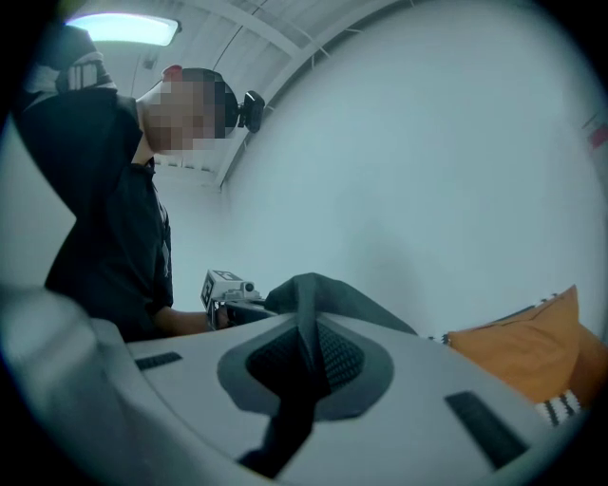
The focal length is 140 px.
(1) How far is pixel column 275, row 122 from me, looking through this camera? (Unit: mm) Format: JSON
Solution: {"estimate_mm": 1058}
(2) How far is pixel column 279, row 199 from me, looking through this camera? (Unit: mm) Format: JSON
Solution: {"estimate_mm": 1005}
(3) How far is pixel column 262, row 137 from me, looking through this camera? (Unit: mm) Format: JSON
Solution: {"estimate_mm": 1178}
(4) How far is pixel column 261, row 179 from me, looking through this camera? (Unit: mm) Format: JSON
Solution: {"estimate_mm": 1166}
(5) How far is pixel column 246, row 204 from me, looking through this camera? (Unit: mm) Format: JSON
Solution: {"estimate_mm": 1344}
(6) How far is pixel column 328, row 149 from me, looking through this camera? (Unit: mm) Format: JSON
Solution: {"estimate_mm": 726}
(7) Give me the range from the camera to pixel column 344, row 266. (Unit: mm) Format: JSON
Solution: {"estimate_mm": 690}
(8) Now find how far pixel column 279, row 199 is from pixel column 246, row 204. (Unit: mm) Format: JSON
Solution: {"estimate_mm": 537}
